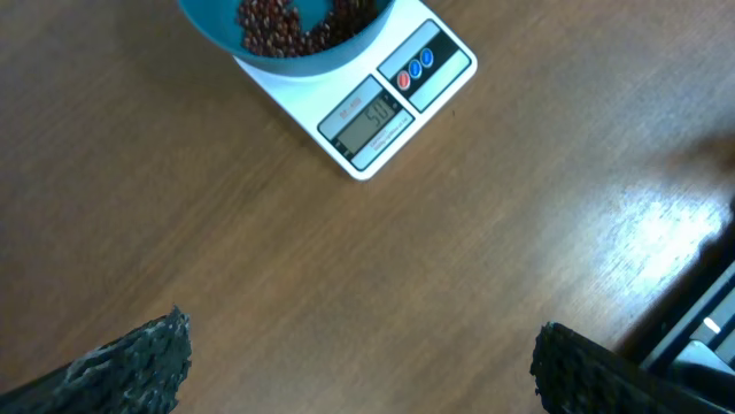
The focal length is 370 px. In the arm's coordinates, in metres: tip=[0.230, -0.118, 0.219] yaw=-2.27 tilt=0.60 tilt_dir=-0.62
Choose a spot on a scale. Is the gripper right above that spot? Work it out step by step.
Scale: pixel (363, 105)
Where the gripper would land: (380, 285)
Gap right in the image ≈ -0.014 m
Gap up in the image ≈ 0.154 m
Image right, in the arm's axes = (cos(yaw), sin(yaw)) = (cos(-2.27), sin(-2.27)) = (-0.644, -0.765)
Image up, in the arm's axes = (-sin(yaw), cos(yaw)) = (0.765, -0.644)
Move = gap right · image right + gap up · image up = -0.014 · (-0.644, -0.765) + 0.154 · (0.765, -0.644) = (0.127, -0.088) m
New position = tip + move = (0.230, -0.118) + (0.127, -0.088) = (0.357, -0.206) m
Length of the move = √(0.127² + (-0.088)²) = 0.155 m
Lined up (within 0.02 m)? 0.155 ≥ 0.02, so no
